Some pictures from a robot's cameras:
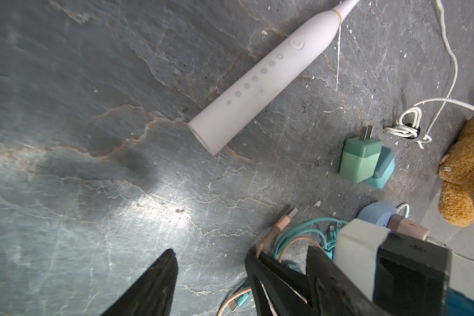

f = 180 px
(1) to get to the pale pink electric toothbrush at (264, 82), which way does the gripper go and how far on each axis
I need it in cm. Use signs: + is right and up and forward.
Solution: 1.4, 7.5, 6.1
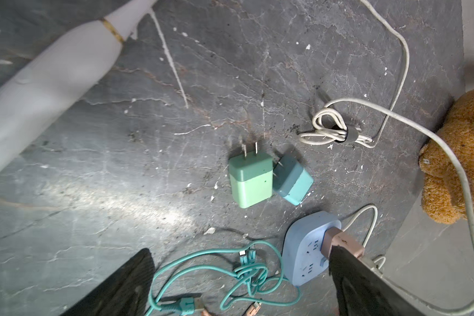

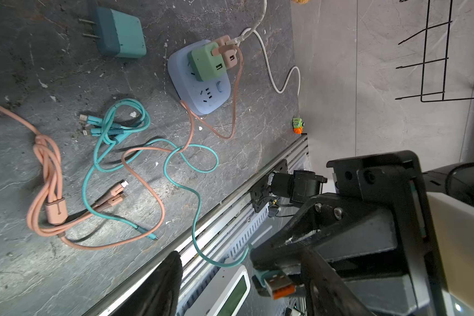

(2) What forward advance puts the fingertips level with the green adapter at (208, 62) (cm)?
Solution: 21.6
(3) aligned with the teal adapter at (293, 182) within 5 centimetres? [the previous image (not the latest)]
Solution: no
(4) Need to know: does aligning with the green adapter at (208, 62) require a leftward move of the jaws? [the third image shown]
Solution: yes
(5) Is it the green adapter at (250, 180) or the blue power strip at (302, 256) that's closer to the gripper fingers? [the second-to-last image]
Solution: green adapter
